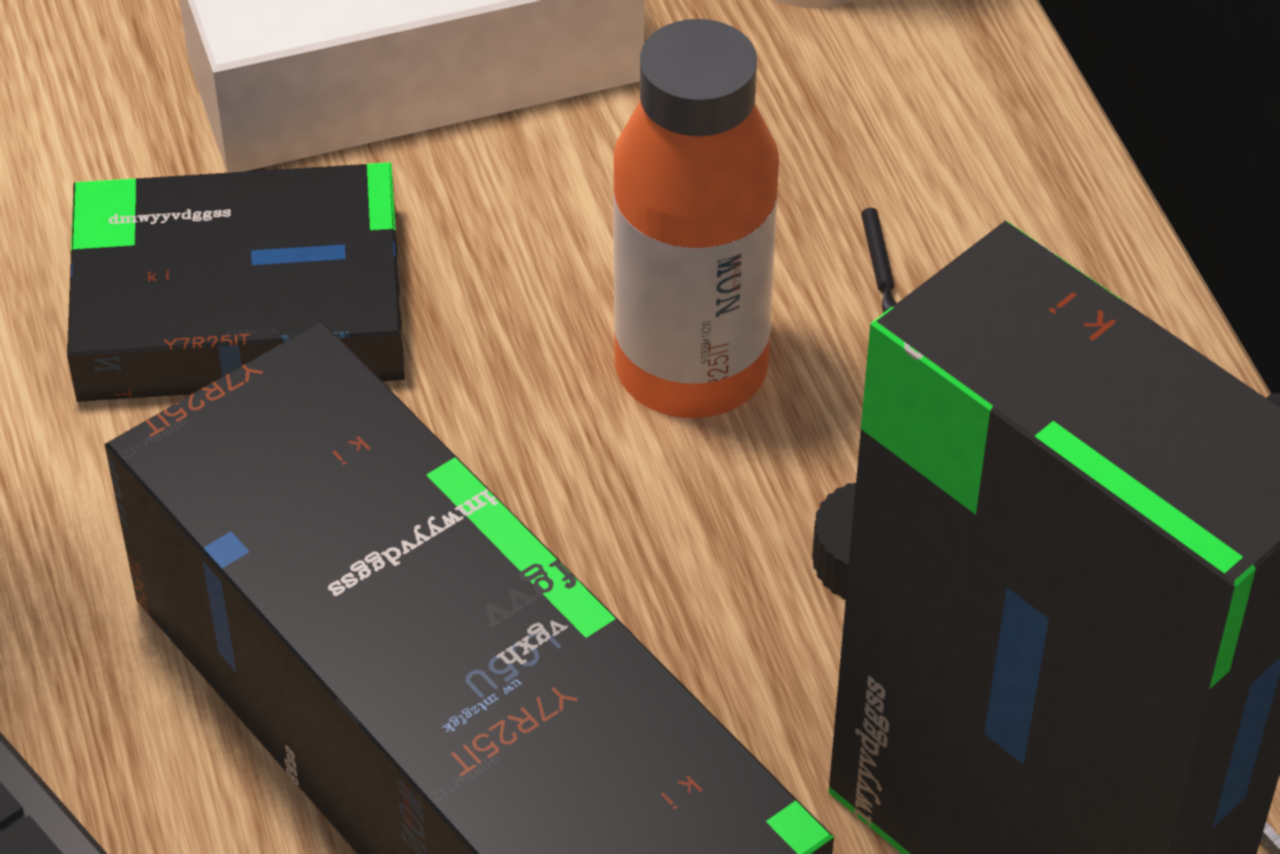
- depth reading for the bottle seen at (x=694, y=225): 80.3 cm
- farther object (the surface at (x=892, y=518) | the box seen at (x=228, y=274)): the box seen at (x=228, y=274)
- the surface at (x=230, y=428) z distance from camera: 77.3 cm
